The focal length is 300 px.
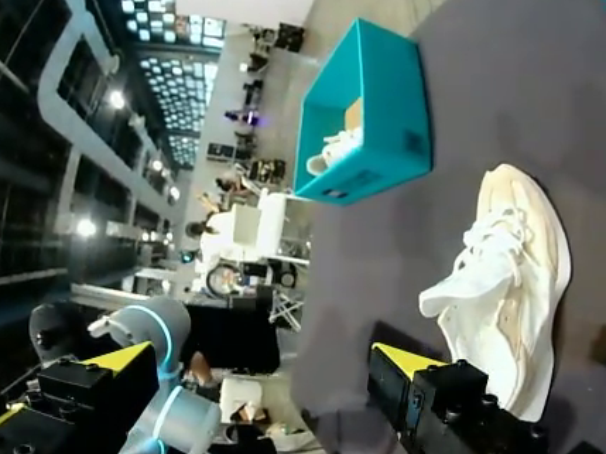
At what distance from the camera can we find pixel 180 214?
685.1cm

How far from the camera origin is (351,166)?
50.6 cm

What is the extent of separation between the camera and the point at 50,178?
4200 mm

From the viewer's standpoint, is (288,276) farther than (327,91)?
Yes

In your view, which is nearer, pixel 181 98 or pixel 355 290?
pixel 355 290

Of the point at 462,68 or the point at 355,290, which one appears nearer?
the point at 462,68

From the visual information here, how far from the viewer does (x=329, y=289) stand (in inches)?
31.66

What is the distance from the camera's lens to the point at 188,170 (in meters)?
7.096

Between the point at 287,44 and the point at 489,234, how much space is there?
6.062m

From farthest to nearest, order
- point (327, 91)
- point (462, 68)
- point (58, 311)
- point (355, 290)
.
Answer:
point (327, 91) → point (355, 290) → point (462, 68) → point (58, 311)

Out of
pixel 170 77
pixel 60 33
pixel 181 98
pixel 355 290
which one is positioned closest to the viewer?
pixel 355 290

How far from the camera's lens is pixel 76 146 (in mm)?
4849

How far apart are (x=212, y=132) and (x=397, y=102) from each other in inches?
271.64

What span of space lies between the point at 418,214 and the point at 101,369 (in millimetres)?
507

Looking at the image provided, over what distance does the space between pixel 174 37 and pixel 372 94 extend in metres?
7.300

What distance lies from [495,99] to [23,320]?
6.758m

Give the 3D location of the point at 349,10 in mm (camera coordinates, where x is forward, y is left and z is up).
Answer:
(2882, -654, 2601)

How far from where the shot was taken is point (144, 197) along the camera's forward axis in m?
6.745

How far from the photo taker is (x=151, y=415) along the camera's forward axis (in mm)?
329

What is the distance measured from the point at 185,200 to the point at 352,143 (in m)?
6.774

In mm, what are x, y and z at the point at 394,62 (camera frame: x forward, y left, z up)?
(478, -179, 304)

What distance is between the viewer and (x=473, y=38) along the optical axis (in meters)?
0.355

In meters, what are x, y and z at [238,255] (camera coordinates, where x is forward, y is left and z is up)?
(2.805, 0.622, -0.271)
